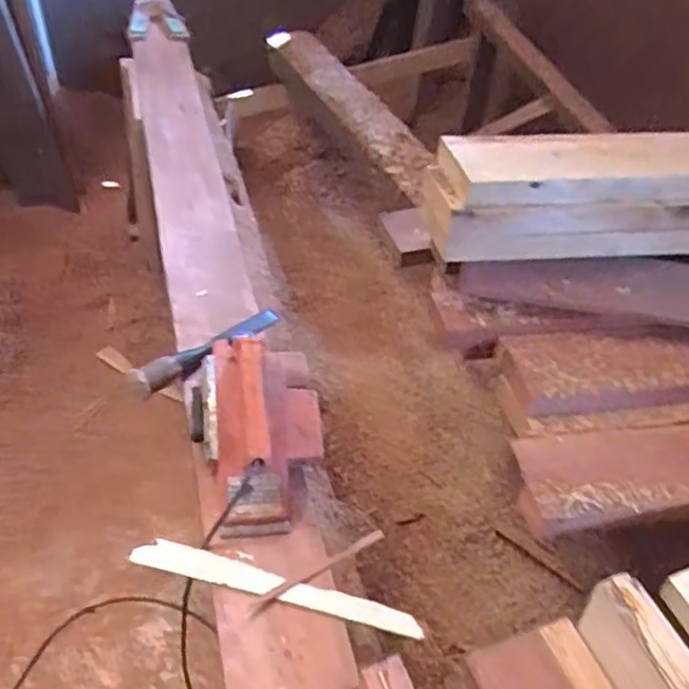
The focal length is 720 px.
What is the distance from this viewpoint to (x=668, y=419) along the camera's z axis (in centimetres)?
88.0

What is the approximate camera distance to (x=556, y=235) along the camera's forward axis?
881mm

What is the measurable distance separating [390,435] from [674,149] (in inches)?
23.30

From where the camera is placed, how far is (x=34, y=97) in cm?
205.9

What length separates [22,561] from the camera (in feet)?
4.991

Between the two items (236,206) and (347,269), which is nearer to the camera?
(236,206)

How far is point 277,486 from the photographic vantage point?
78.9 centimetres

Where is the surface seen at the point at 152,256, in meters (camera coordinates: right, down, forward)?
(-0.556, -0.256, 2.084)

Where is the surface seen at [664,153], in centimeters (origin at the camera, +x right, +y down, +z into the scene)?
(39.7, -23.7, 89.2)

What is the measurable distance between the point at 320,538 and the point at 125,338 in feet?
4.226

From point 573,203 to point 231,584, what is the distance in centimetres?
58.5

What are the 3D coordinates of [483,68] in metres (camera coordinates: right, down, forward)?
(0.444, -0.883, 2.298)

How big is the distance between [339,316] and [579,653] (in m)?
0.967

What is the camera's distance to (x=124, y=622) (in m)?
1.423

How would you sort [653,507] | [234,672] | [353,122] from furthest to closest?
[353,122]
[653,507]
[234,672]

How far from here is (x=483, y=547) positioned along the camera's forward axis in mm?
1116

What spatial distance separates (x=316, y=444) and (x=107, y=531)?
940 mm

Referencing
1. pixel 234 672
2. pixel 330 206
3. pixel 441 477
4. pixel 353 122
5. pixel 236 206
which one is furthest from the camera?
pixel 330 206

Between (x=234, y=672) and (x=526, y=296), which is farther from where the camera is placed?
(x=526, y=296)

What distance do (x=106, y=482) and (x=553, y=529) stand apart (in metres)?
1.199

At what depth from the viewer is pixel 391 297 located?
1.591 meters

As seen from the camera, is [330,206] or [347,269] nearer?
[347,269]

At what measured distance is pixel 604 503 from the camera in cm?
76.4
